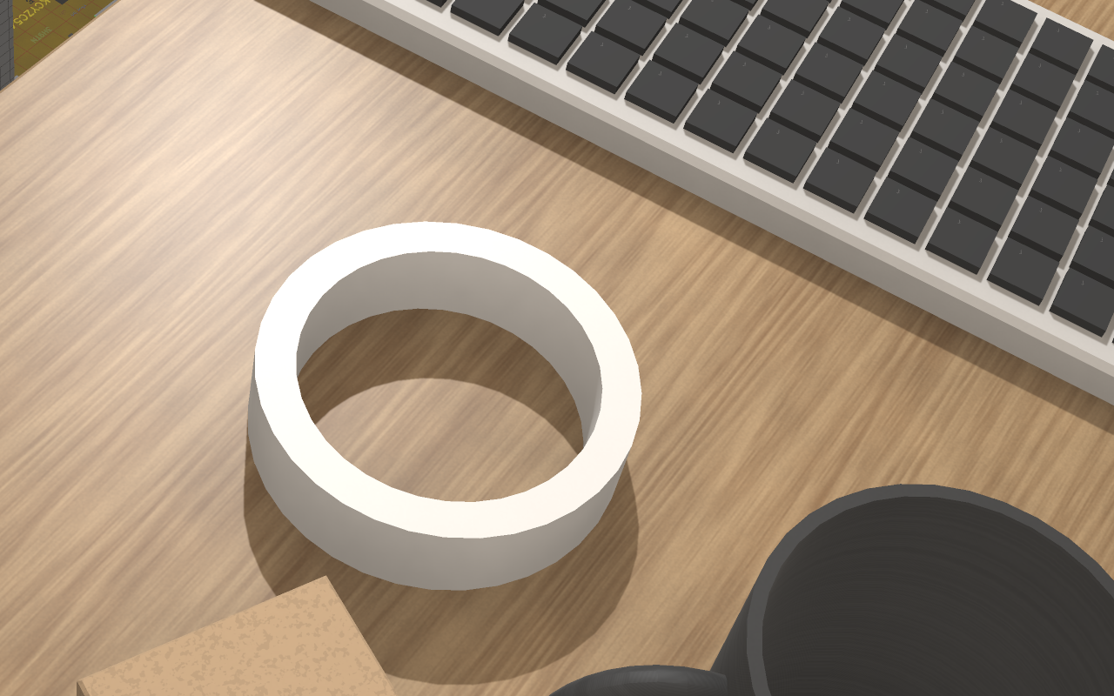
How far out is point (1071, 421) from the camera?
57.0cm

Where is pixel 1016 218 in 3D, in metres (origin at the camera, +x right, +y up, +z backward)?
(0.130, 0.037, -0.589)

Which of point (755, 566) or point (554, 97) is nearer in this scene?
point (755, 566)

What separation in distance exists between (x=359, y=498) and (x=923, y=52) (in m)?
0.244

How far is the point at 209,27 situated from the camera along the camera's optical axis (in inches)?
23.53

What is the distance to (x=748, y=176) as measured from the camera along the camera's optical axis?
58.3 cm

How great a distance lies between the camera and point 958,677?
46.1 centimetres

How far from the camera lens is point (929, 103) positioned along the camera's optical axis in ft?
2.003

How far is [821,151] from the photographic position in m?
0.594

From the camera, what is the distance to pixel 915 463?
55.1 centimetres

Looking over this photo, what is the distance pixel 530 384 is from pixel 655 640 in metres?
0.079

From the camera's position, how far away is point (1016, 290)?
0.574 m

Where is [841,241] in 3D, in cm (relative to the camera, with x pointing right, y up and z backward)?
(7.9, 3.0, -57.8)

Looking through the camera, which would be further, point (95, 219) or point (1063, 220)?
point (1063, 220)

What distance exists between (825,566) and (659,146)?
7.38 inches

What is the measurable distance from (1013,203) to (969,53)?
57 millimetres

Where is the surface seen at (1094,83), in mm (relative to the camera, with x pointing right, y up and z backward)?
(164, 81, -633)

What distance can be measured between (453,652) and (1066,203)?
9.09 inches

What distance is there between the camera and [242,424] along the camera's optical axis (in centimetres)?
51.8

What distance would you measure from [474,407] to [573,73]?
0.114 metres
